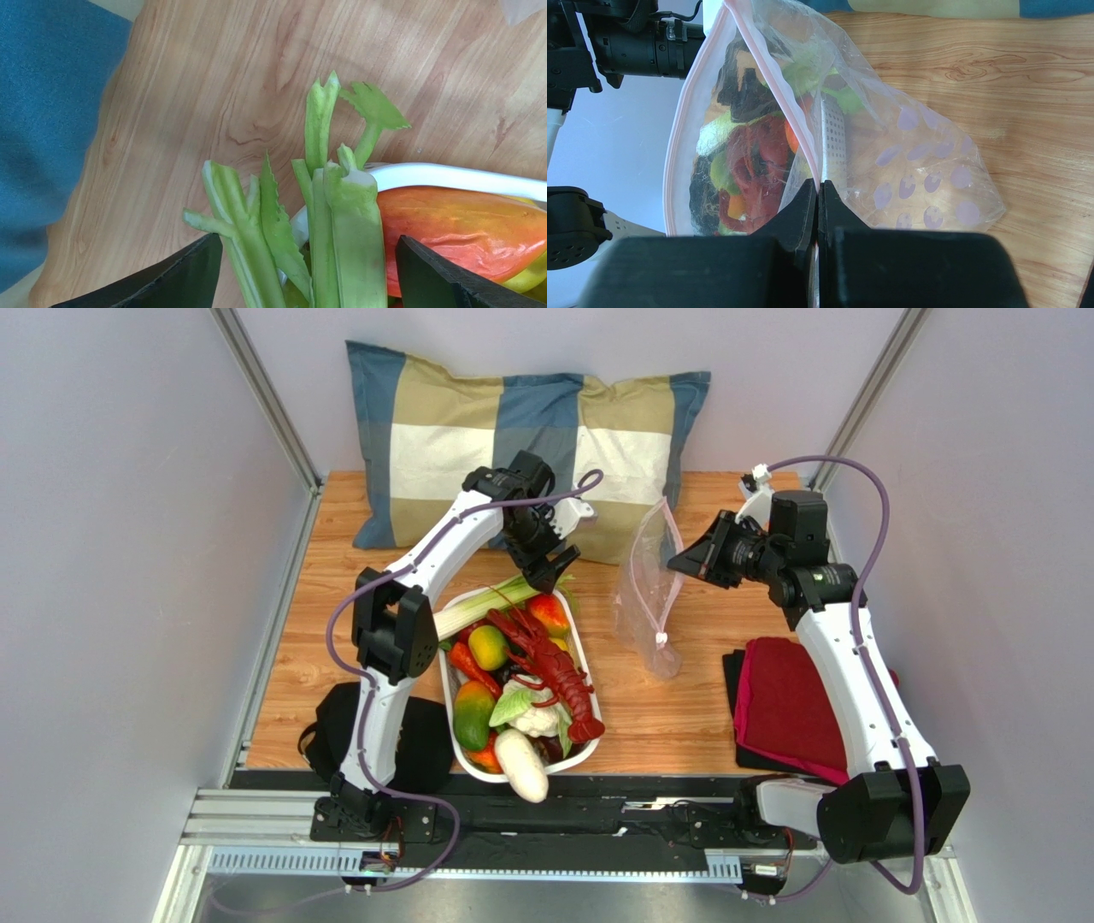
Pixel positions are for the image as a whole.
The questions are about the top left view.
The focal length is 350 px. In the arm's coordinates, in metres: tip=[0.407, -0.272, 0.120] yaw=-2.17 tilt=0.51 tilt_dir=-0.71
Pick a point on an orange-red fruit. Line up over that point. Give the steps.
Orange-red fruit: pixel (464, 228)
Spot straight below the gripper: (308, 244)
Error right in the picture ≈ 0.068 m
Error up in the picture ≈ 0.004 m
Picture right, in the arm's axes = (cos(yaw), sin(yaw)) = (cos(-2.17), sin(-2.17)) = (-0.564, -0.826)
Picture up, in the arm's axes = (-sin(yaw), cos(yaw)) = (0.826, -0.564)
Move = error right × picture right + error up × picture up = 0.068 × (-0.564, -0.826) + 0.004 × (0.826, -0.564) = (-0.035, -0.058) m
New position = tip + move = (0.407, -0.272) + (-0.035, -0.058) = (0.372, -0.330) m
Distance to move = √((-0.035)² + (-0.058)²) = 0.068 m
Lined up to begin with (within 0.02 m)? 0.068 ≥ 0.02, so no
